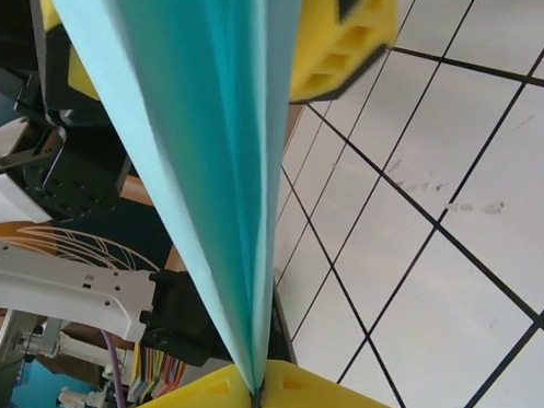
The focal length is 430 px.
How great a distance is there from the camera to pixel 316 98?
0.162m

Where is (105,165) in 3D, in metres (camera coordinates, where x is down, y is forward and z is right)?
(-0.023, 0.258, -0.101)

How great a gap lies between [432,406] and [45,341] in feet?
2.988

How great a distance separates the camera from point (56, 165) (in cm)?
25.5

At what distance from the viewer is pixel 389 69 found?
43.2 centimetres

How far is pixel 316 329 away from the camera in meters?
0.407

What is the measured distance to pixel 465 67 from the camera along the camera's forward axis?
12.62 inches

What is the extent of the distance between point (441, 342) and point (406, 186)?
12.9 centimetres

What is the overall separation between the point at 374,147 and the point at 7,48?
30.4 centimetres

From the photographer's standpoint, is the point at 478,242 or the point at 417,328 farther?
the point at 417,328

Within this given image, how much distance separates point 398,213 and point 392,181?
3.5cm

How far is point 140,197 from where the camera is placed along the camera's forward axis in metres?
0.738

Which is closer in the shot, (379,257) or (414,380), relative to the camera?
(414,380)

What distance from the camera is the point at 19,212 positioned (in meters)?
0.299

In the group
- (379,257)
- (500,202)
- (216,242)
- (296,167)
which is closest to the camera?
(216,242)

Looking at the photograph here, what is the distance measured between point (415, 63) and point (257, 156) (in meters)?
0.365

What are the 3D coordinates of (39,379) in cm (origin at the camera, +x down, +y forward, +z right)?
(140.5, 328.2, -186.4)

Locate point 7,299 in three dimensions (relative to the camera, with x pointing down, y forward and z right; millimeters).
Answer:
(94, 406, -261)

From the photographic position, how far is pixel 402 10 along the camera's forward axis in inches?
17.48

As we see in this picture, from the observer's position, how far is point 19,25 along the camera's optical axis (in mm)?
205

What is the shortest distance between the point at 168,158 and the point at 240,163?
1.2 cm

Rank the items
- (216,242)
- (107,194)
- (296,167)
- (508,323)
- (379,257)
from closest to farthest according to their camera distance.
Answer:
(216,242)
(508,323)
(107,194)
(379,257)
(296,167)
